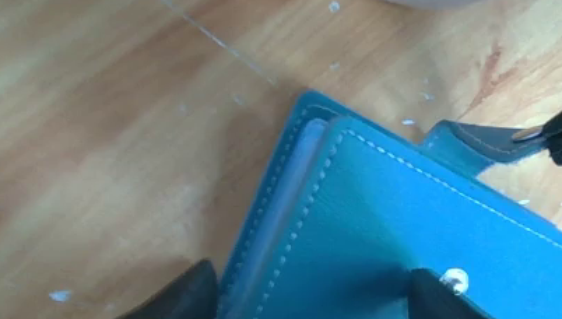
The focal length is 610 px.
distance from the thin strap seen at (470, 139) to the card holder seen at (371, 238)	0.04 metres
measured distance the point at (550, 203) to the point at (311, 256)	0.11 metres
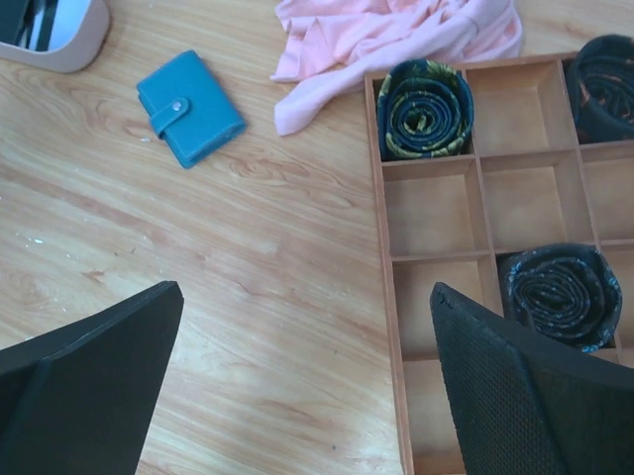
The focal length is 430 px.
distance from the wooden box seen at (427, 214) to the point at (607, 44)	0.20 metres
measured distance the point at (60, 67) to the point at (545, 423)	0.55 metres
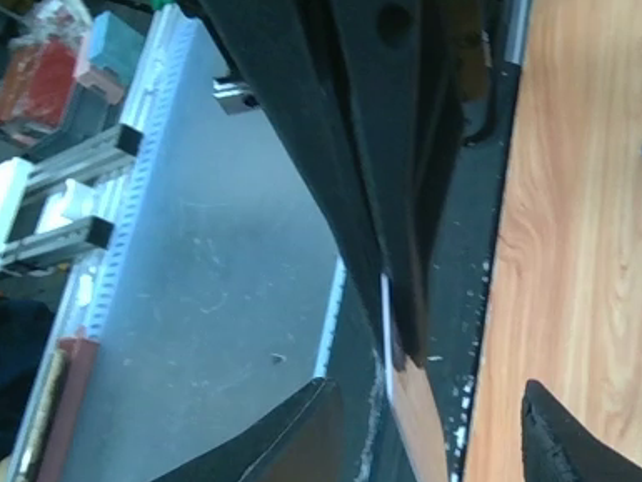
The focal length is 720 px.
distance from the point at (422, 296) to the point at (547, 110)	0.27 metres
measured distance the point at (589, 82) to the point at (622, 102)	0.03 metres
